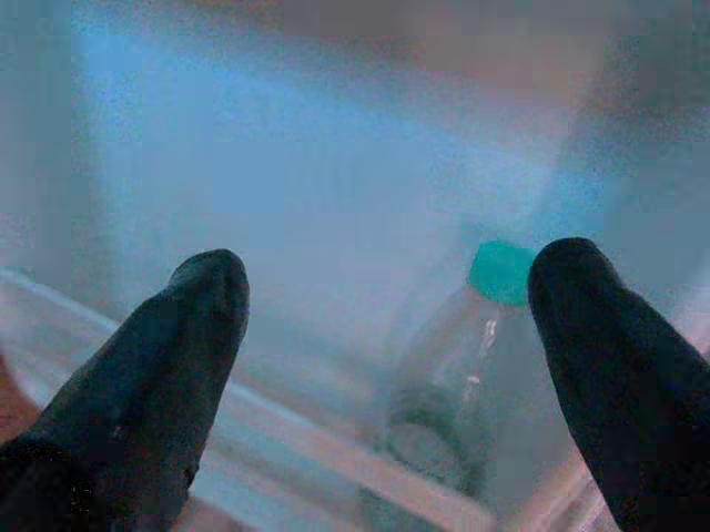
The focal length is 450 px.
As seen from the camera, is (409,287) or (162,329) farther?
(409,287)

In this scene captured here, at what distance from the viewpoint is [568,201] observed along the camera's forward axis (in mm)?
182

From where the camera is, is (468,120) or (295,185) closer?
(468,120)

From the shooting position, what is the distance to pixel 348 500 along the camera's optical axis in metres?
0.22

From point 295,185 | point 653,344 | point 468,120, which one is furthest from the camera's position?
point 295,185

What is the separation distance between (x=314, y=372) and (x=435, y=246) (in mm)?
120

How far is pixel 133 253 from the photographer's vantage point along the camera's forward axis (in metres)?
0.31

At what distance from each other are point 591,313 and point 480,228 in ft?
0.42

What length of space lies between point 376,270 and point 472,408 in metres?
0.08

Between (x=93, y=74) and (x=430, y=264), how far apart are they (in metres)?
0.22

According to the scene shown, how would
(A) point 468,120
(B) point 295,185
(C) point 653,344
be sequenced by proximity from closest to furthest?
(C) point 653,344, (A) point 468,120, (B) point 295,185

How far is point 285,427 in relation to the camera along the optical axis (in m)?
0.23

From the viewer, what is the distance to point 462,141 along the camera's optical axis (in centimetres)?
19.0

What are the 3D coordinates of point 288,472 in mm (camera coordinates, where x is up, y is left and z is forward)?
(-111, 34, 235)

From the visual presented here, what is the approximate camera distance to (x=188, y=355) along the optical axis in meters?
0.07

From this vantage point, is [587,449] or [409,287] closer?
[587,449]

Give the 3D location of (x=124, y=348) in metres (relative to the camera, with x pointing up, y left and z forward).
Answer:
(-0.012, 0.033, 0.064)

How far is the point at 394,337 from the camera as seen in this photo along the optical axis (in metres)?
0.24

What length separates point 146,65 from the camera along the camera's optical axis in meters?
0.24

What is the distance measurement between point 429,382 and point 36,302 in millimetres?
231

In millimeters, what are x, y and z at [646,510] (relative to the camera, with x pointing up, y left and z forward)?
(-36, -42, 64)

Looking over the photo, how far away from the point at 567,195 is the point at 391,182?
7.6cm

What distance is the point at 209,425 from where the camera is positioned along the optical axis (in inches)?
3.12
